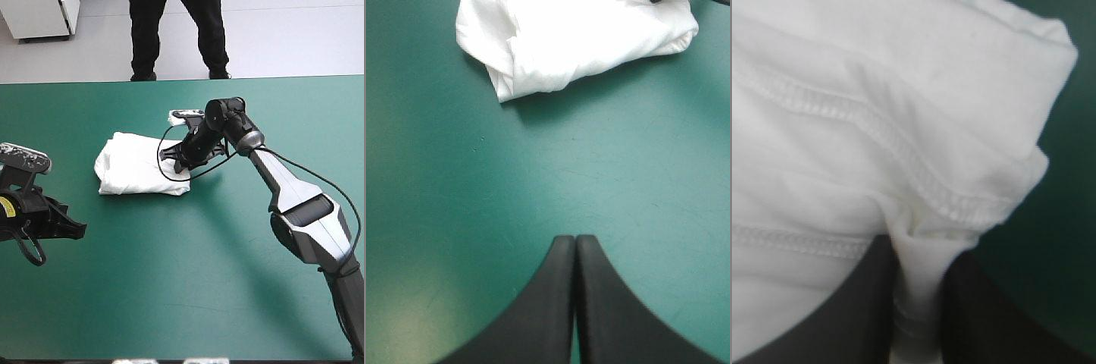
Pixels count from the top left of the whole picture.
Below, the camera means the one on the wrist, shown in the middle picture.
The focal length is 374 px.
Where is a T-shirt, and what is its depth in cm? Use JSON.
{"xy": [569, 42], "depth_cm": 35.2}
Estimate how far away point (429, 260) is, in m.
0.34
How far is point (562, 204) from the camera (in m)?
0.35
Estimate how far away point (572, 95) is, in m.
0.38
